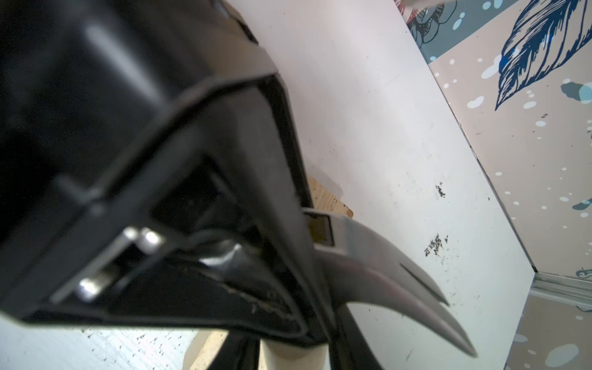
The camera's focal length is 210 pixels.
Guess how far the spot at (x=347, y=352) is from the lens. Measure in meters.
0.065 meters.
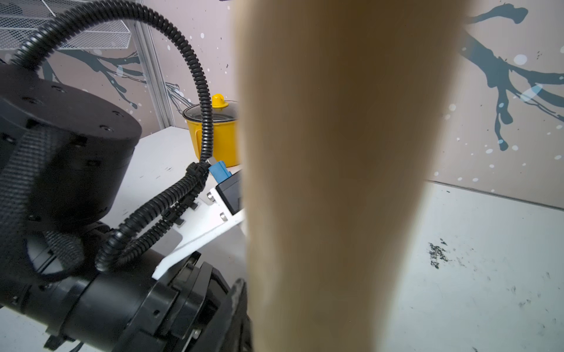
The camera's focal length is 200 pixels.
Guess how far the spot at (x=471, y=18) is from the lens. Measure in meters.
0.369 meters.
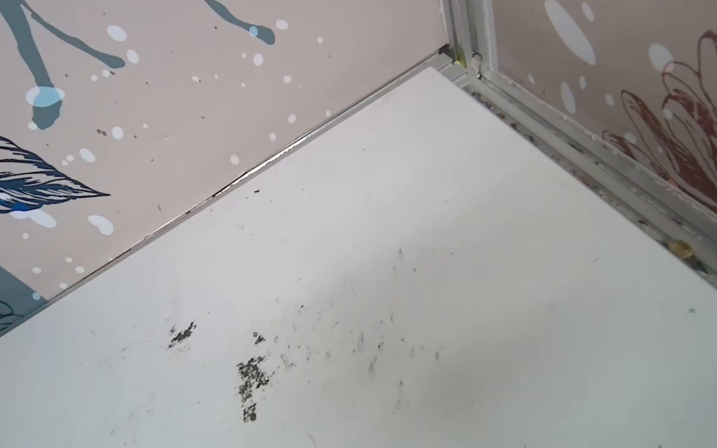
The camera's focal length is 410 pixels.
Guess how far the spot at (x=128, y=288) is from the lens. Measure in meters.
0.417 meters.
